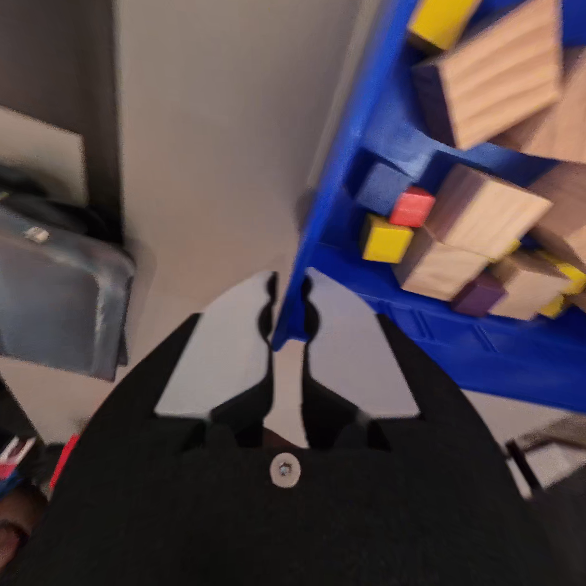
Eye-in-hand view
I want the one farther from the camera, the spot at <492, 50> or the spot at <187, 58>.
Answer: The spot at <187, 58>.
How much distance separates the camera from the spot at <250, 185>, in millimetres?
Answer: 177 mm.
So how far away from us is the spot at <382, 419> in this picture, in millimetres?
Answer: 62 mm.
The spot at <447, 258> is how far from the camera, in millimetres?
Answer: 164 mm.
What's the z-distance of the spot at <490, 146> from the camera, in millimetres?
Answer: 157 mm.
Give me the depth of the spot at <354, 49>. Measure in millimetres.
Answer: 133 mm.
